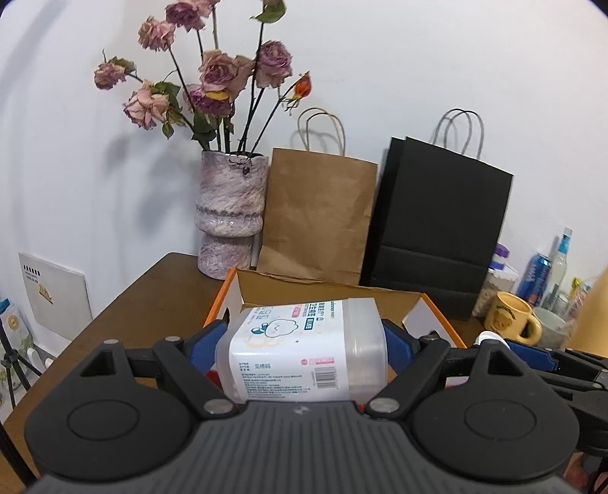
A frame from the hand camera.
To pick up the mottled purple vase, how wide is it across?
About 12.4cm.
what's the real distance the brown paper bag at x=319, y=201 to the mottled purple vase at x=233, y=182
About 16.4cm.
